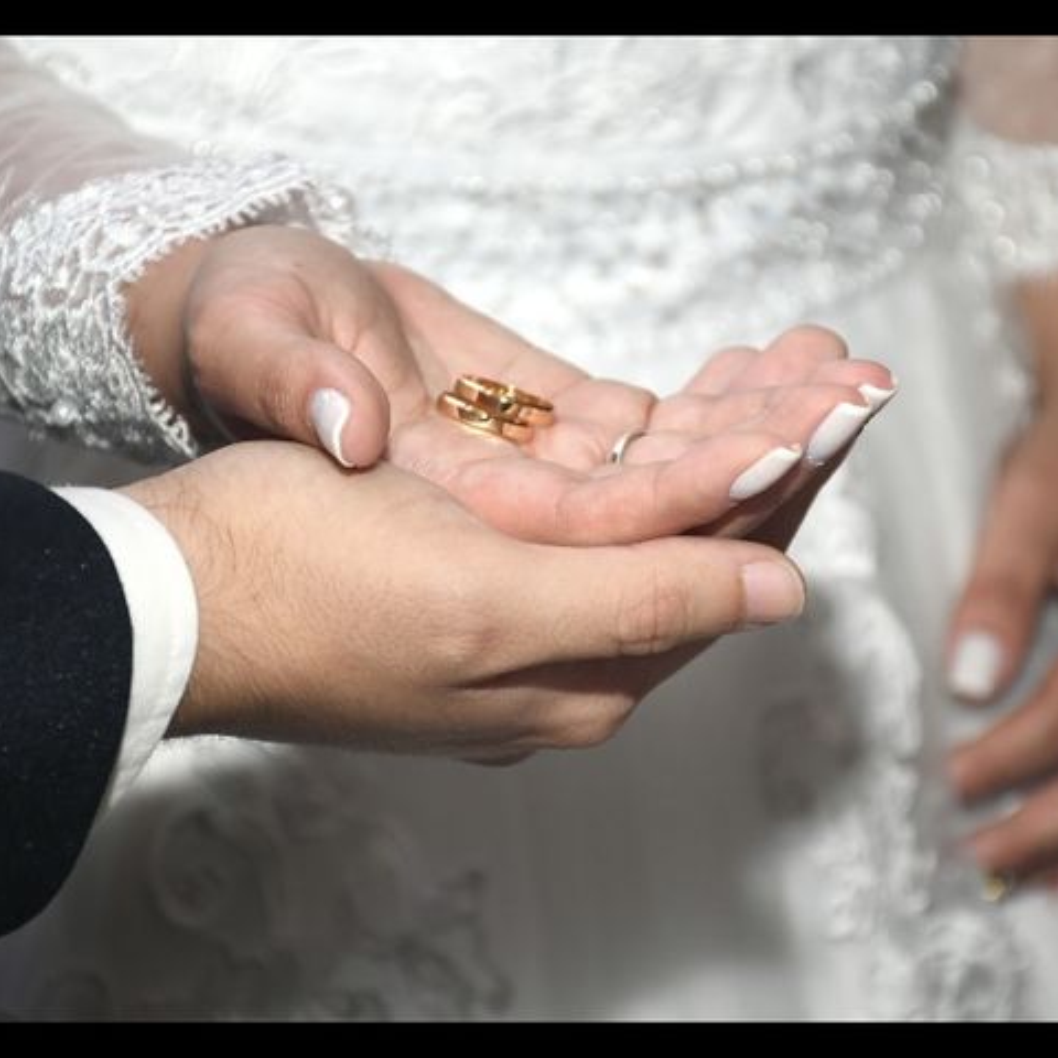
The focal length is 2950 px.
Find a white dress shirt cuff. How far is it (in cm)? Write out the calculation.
Pixel: (148, 620)
Opposite edges: (133, 501), (133, 783)
Size in the image = 783 − 501 = 282 px
Physical size ≈ 5.7 cm
Depth = focal length × physical size ÷ size in the image = 2950 × 5.7 ÷ 282 = 59.6 cm
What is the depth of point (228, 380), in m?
0.619
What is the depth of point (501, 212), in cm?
73.1
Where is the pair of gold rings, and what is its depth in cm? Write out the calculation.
Pixel: (494, 408)
Opposite edges: (439, 395), (554, 419)
Size in the image = √((554 − 439)² + (419 − 395)²) = 117 px
Physical size ≈ 2.6 cm
Depth = focal length × physical size ÷ size in the image = 2950 × 2.6 ÷ 117 = 65.6 cm
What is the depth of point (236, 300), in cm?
62.3
